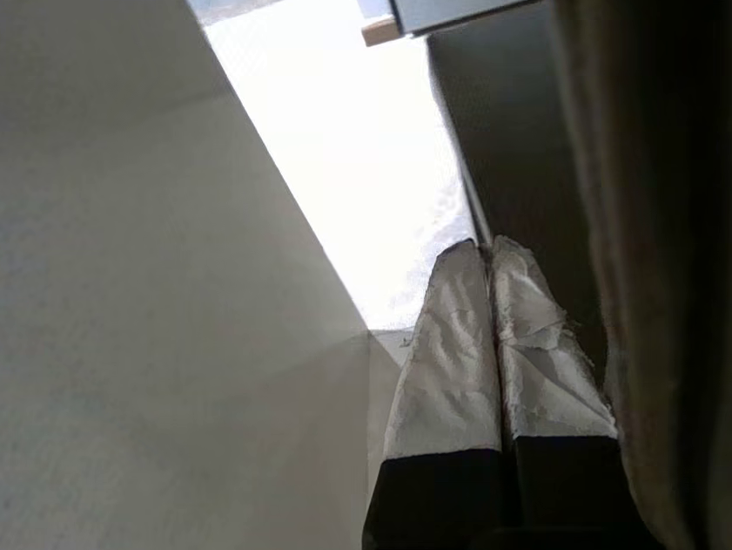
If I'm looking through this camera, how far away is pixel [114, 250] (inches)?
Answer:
20.1 in
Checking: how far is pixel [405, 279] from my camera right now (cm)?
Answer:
100.8 cm
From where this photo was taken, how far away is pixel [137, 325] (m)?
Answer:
0.513 m
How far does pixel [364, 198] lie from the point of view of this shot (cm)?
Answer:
118.5 cm
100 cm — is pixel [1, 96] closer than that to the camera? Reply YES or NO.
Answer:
YES
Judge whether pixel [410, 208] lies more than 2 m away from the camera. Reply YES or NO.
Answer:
NO
